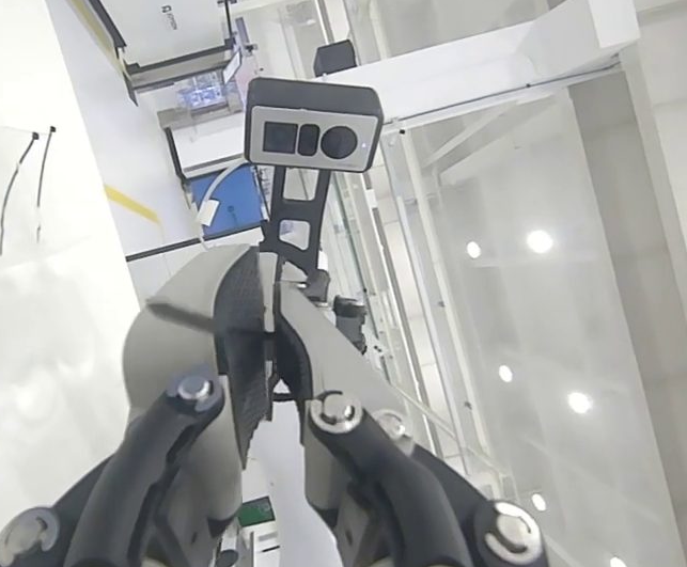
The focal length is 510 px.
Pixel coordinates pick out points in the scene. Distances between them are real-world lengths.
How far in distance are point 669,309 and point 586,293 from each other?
0.551m

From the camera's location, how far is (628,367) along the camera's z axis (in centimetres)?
410.4

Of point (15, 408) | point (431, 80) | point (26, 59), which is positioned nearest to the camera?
point (15, 408)

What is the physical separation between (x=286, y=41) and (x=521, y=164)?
108.77 inches

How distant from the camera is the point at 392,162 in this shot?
221.07 inches

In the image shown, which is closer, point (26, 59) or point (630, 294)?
point (26, 59)

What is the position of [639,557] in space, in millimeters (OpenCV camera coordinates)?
(2455, 2316, 4458)

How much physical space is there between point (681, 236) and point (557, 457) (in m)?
2.647

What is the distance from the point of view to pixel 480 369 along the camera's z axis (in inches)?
231.21

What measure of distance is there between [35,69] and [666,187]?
3828 mm

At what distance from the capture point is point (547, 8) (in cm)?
409.7

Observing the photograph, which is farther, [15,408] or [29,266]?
[29,266]

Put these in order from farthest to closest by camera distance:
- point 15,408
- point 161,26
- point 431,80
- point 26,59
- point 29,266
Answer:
point 431,80 → point 161,26 → point 26,59 → point 29,266 → point 15,408

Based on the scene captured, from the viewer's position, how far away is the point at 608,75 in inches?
158.06

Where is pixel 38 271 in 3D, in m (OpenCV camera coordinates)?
(-0.263, -0.010, 0.378)

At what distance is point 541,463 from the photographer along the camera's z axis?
534.1cm

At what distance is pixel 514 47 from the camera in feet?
12.542

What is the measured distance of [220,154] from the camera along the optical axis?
428.8 centimetres

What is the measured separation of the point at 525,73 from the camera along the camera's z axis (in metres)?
3.861

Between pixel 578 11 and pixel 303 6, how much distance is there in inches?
113.60

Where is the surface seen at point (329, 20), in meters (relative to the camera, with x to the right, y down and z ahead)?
(-0.174, -2.884, 5.277)

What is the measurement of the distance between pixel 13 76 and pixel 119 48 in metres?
3.660
